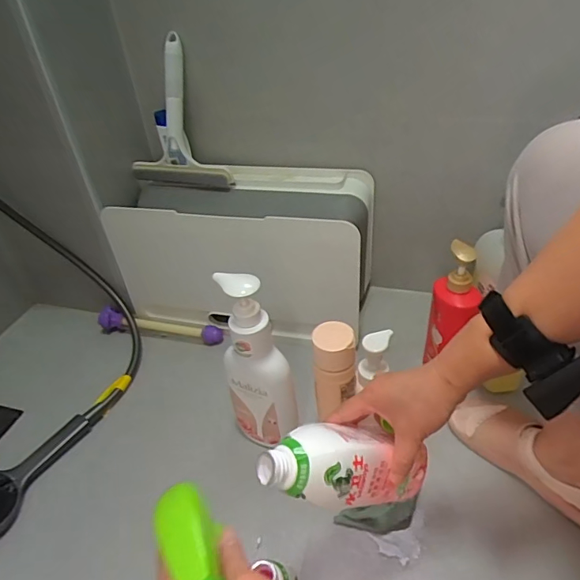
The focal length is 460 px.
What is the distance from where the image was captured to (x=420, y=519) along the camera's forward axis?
62.2 cm

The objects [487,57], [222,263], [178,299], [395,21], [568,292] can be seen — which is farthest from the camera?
[178,299]

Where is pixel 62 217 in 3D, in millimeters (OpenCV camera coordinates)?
(-450, -143, 899)

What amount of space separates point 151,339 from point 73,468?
286 mm

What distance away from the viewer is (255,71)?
0.768 metres

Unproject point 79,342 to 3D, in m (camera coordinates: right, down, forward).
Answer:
(-0.481, 0.120, 1.040)

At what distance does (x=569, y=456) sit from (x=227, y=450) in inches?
19.88

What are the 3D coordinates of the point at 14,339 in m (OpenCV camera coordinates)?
(-0.647, 0.116, 1.069)

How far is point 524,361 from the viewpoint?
1.228 feet

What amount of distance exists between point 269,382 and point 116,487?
1.123 feet

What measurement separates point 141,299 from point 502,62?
30.71 inches

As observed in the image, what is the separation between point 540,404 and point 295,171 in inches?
25.93

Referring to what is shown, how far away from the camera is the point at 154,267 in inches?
35.63

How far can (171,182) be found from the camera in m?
0.918

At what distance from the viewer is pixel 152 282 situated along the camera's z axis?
3.049ft

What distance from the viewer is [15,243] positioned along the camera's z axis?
96.7 cm

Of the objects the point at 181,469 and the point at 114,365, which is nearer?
the point at 181,469

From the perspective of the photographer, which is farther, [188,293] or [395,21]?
[188,293]

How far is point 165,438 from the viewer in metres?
0.788

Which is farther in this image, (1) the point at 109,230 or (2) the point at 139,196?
(2) the point at 139,196

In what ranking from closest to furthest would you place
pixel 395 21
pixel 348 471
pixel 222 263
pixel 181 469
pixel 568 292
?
pixel 568 292, pixel 348 471, pixel 395 21, pixel 181 469, pixel 222 263

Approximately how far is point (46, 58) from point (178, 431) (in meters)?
0.684

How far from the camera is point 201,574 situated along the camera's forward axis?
282 mm
